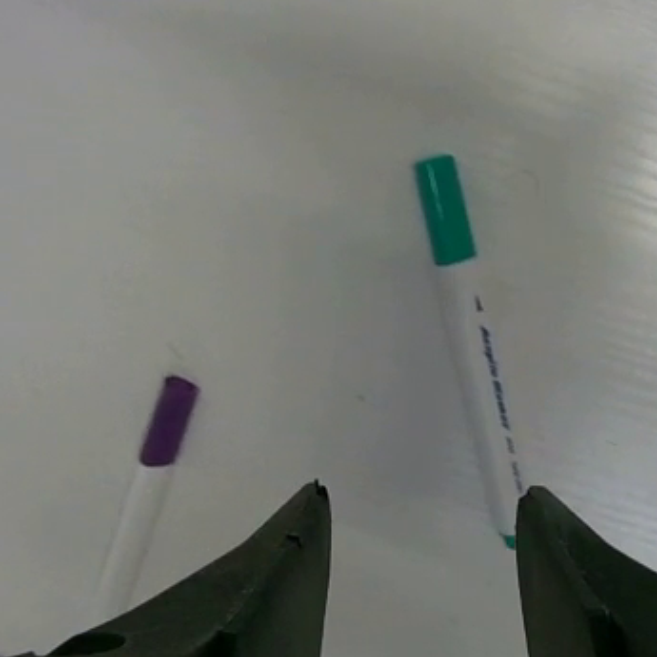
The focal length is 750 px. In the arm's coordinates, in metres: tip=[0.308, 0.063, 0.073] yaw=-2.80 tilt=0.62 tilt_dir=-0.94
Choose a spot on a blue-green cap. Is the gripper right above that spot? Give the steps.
Blue-green cap: at (437, 178)
Going straight down, the gripper lands at: (481, 388)
Gap right in the picture ≈ -0.013 m
Gap up in the picture ≈ 0.062 m
Picture right, in the arm's axes = (cos(yaw), sin(yaw)) = (cos(-2.80), sin(-2.80)) = (-0.942, -0.335)
Picture up, in the arm's axes = (-sin(yaw), cos(yaw)) = (0.335, -0.942)
Move = gap right × picture right + gap up × picture up = -0.013 × (-0.942, -0.335) + 0.062 × (0.335, -0.942) = (0.033, -0.054) m
Target = tip + move = (0.308, 0.063) + (0.033, -0.054) = (0.341, 0.009) m
Length of the move = √(0.033² + (-0.054)²) = 0.063 m
Lined up (within 0.02 m)? 0.063 ≥ 0.02, so no
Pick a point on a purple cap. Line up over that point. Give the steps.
Purple cap: at (170, 419)
Going straight down, the gripper lands at: (481, 388)
Gap right in the picture ≈ -0.103 m
Gap up in the picture ≈ -0.014 m
Picture right, in the arm's axes = (cos(yaw), sin(yaw)) = (cos(-2.80), sin(-2.80)) = (-0.942, -0.335)
Picture up, in the arm's axes = (-sin(yaw), cos(yaw)) = (0.335, -0.942)
Move = gap right × picture right + gap up × picture up = -0.103 × (-0.942, -0.335) + (-0.014) × (0.335, -0.942) = (0.092, 0.048) m
Target = tip + move = (0.308, 0.063) + (0.092, 0.048) = (0.400, 0.111) m
Length of the move = √(0.092² + 0.048²) = 0.104 m
Already lined up (within 0.02 m)? 0.104 ≥ 0.02, so no
